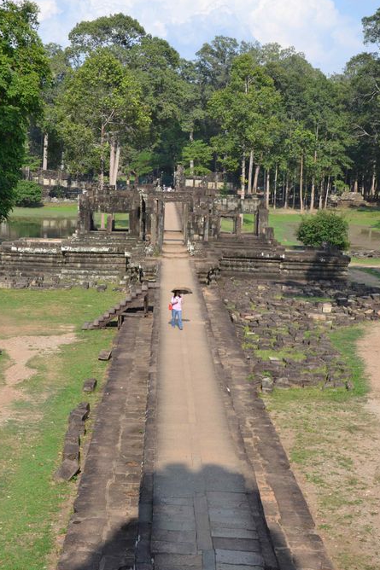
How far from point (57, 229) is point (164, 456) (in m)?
47.1

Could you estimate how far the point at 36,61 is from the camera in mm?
38463

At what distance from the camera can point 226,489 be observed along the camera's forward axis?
10340mm

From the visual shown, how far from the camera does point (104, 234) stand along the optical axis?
38.6m

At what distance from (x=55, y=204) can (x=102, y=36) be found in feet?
71.5

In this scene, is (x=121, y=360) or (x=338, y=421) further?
(x=121, y=360)

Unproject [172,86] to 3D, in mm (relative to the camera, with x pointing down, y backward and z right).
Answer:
(-21543, -73303, -1858)

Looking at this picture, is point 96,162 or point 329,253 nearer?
point 329,253

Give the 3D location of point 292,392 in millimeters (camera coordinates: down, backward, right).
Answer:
(2800, -17568, 2675)

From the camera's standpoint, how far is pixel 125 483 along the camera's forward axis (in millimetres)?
11715

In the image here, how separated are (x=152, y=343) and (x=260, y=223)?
21.7 m

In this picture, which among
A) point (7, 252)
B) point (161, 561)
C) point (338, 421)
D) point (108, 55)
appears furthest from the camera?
point (108, 55)

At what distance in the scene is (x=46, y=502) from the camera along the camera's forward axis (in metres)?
11.4

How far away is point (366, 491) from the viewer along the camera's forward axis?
1226cm

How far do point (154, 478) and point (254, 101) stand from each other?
5655 centimetres

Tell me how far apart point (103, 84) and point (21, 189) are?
18.7 metres

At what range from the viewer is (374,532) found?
10.8 meters

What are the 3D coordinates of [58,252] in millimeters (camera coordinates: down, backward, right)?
(-1627, -33241, -6514)

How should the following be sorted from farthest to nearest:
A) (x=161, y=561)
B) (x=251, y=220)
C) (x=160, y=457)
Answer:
(x=251, y=220) → (x=160, y=457) → (x=161, y=561)

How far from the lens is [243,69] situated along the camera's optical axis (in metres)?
65.8

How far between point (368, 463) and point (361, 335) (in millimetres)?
10602

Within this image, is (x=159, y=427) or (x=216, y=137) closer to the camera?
(x=159, y=427)

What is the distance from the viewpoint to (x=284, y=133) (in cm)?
6990
